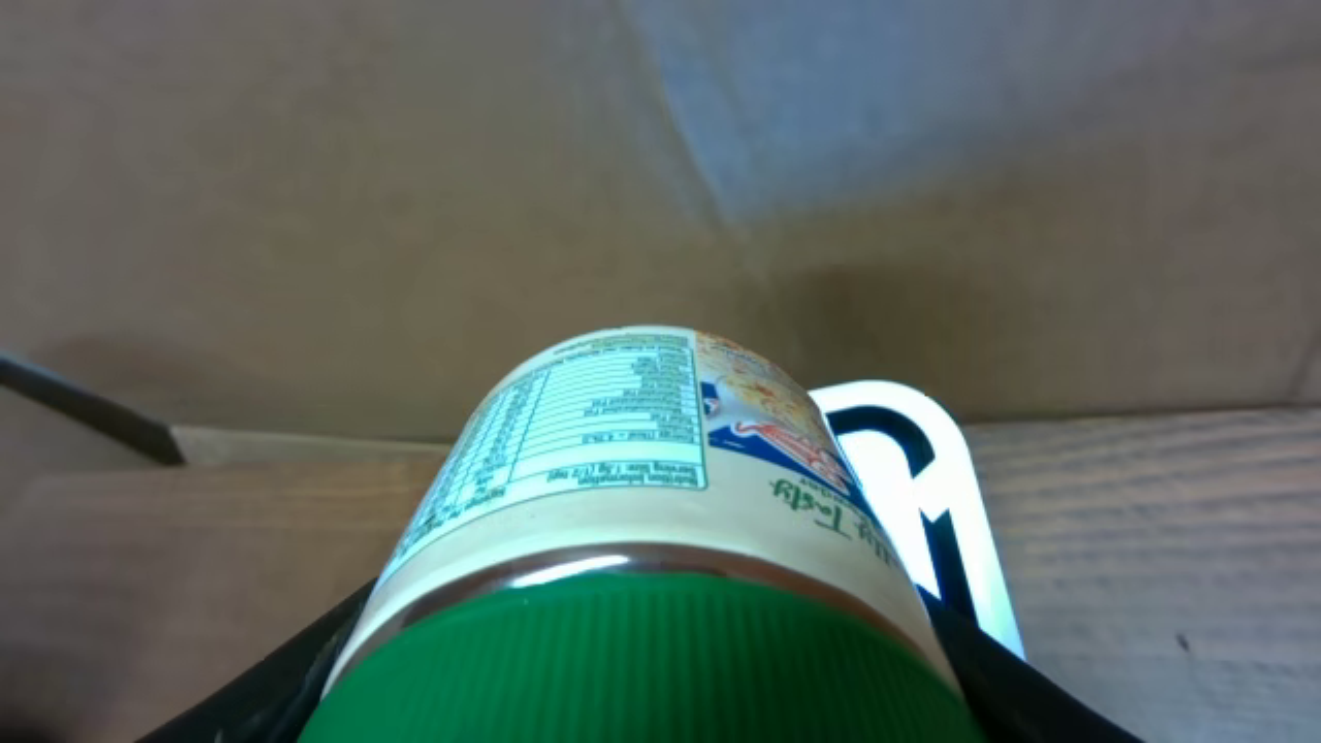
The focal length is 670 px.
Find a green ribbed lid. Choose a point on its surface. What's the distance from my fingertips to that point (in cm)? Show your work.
Where the fingertips would meet: pixel (653, 614), depth ≈ 9.5 cm
Green ribbed lid: pixel (616, 657), depth ≈ 5.2 cm
Forward = object depth - fingertip depth = 5.2 - 9.5 = -4.3 cm
Right of the fingertips ≈ -0.3 cm
Down from the fingertips ≈ -1.2 cm
Total distance = √(forward² + right² + down²) = √((-4.3)² + (-0.3)² + (-1.2)²) = 4.5 cm
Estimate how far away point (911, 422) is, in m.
0.172
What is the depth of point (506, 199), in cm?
20.3
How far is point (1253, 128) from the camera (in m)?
0.137
